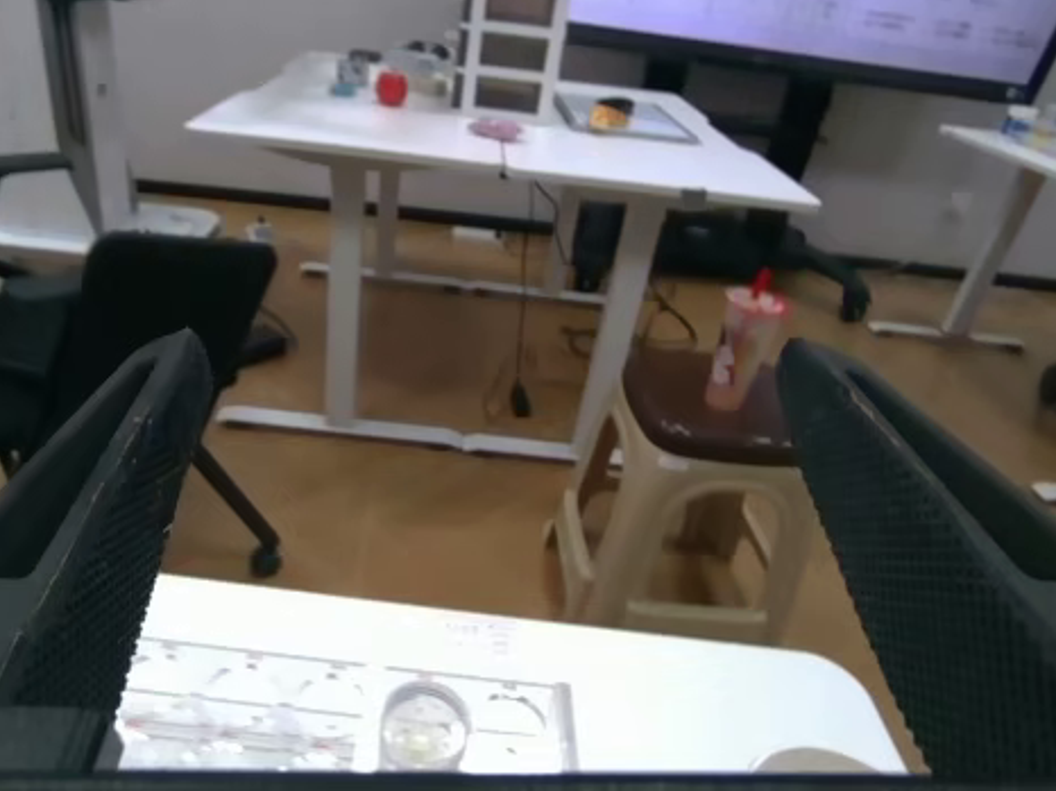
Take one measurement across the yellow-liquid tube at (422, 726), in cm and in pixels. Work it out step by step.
Actual size ~ 3.5 cm
Edges: (381, 726), (470, 726)
Size in the image = 470 - 381 = 89 px
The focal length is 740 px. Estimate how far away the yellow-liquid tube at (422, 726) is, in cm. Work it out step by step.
Distance = focal length * actual size / size in the image = 740 * 3.5 / 89 = 29.1 cm
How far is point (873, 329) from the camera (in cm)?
258.6
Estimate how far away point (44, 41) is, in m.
1.66
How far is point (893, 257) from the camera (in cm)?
313.9
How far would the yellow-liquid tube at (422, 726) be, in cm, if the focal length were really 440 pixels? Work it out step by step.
Distance = focal length * actual size / size in the image = 440 * 3.5 / 89 = 17.3 cm
